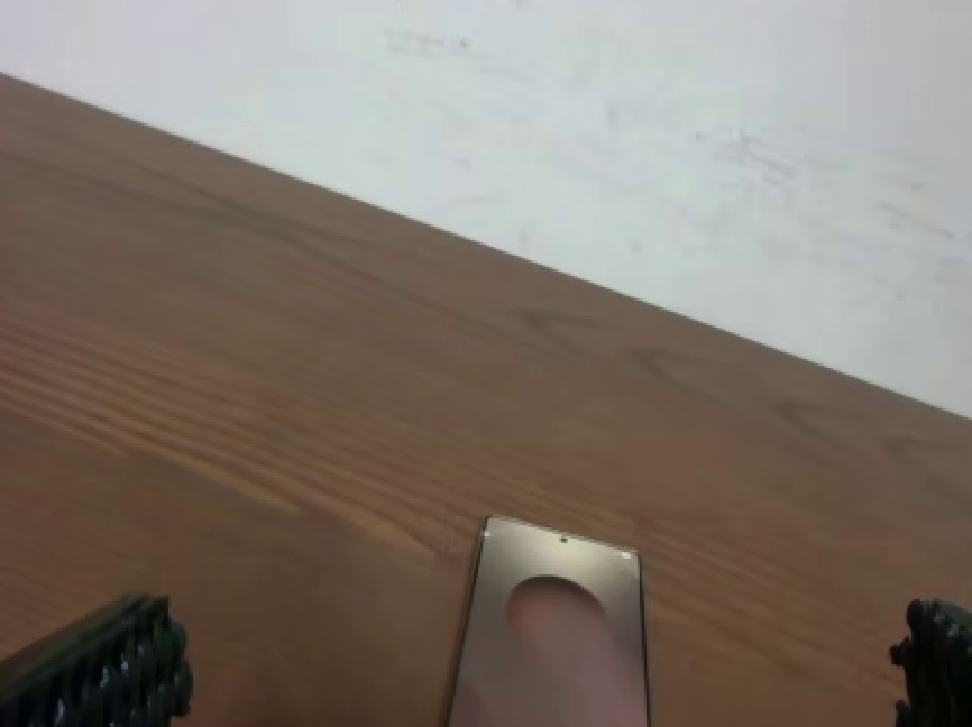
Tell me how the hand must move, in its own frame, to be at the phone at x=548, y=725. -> 0.3 cm to the left / 15.8 cm down / 11.3 cm forward
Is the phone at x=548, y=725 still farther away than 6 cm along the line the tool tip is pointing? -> yep
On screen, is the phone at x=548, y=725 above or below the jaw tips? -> below
